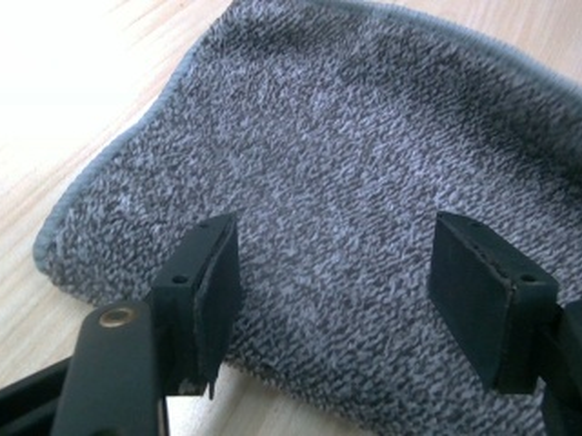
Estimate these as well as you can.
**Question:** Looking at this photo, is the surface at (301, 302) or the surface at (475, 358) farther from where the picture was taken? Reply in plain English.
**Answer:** The surface at (301, 302), I'd say.

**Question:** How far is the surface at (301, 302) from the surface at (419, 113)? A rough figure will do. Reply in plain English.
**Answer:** Approximately 0.09 m.

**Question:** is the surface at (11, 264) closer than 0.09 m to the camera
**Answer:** no

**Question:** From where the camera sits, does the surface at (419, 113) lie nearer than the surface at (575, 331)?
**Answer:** no

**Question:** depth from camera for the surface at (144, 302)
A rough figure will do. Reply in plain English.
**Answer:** 0.07 m, roughly.

